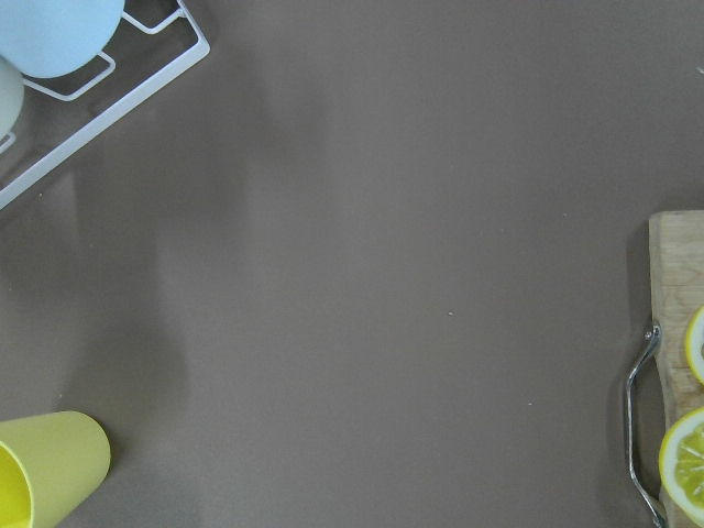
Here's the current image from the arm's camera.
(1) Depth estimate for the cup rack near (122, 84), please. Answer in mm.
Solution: 342 mm
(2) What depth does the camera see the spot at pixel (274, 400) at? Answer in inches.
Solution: 12.7 in
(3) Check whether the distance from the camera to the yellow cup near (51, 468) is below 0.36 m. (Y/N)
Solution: Y
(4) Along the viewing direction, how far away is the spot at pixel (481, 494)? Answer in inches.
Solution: 11.9 in
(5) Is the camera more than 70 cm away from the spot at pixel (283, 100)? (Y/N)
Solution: N
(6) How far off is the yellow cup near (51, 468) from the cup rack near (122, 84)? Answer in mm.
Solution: 241 mm
